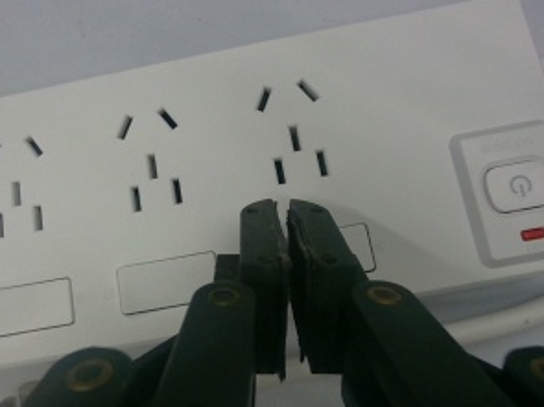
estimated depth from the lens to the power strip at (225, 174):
12.0 centimeters
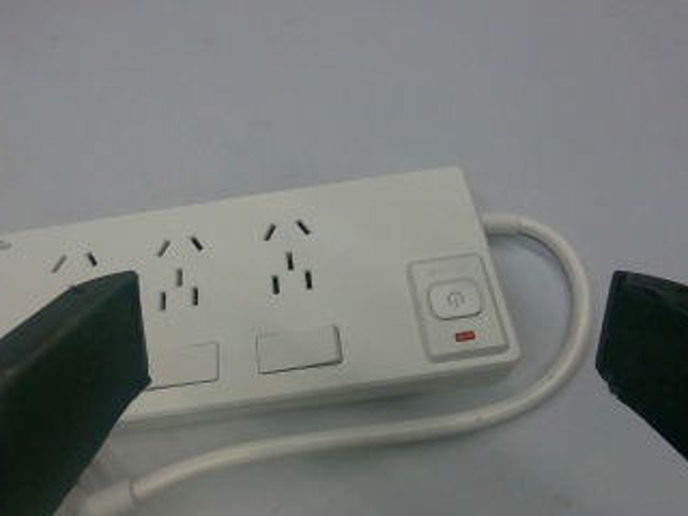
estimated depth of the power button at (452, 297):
17.0 centimeters
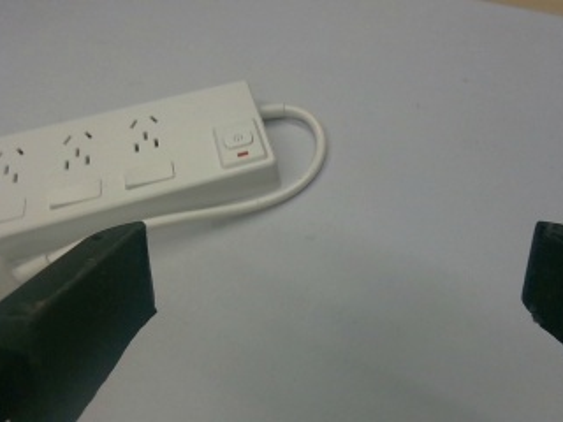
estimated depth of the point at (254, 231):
23.8 centimeters
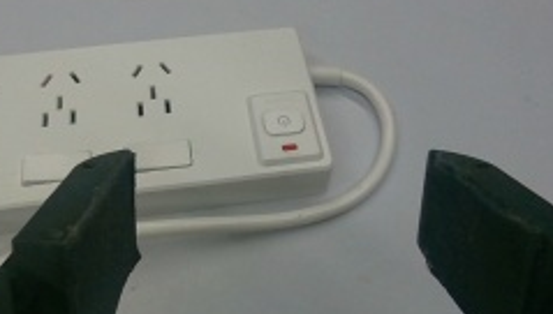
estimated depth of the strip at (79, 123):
22.4 centimeters
